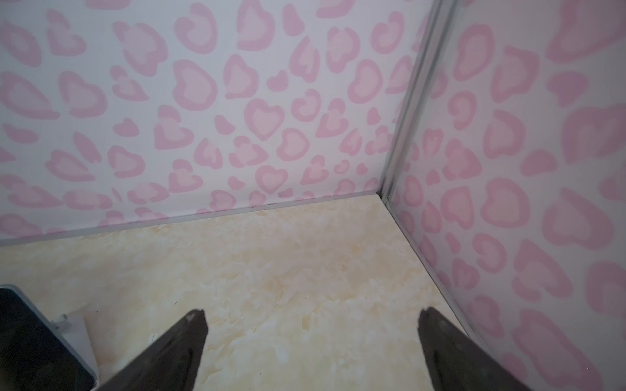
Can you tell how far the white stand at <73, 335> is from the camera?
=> The z-distance from the camera to the white stand at <73, 335> is 12.1 inches.
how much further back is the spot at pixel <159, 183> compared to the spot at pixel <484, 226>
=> Relative to the spot at pixel <484, 226>, the spot at pixel <159, 183> is further back by 3.8 inches.
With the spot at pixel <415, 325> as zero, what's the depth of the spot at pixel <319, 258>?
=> The spot at pixel <319, 258> is farther from the camera than the spot at pixel <415, 325> by 3.1 inches.
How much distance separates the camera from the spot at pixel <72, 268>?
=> Along the camera's viewing axis, the spot at pixel <72, 268> is 15.2 inches out.
